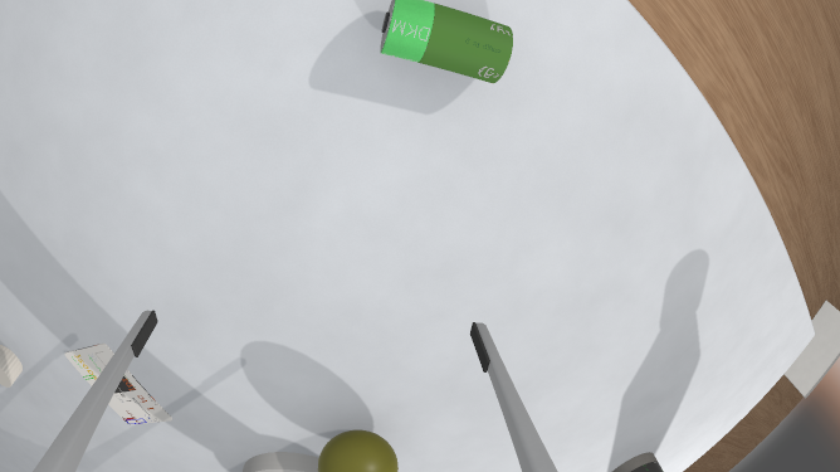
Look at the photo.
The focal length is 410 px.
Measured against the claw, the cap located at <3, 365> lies left.
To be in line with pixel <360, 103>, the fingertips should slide 0.7 inches right.
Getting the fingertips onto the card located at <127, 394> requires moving 6.4 inches left, 6.0 inches down and 3.2 inches forward.
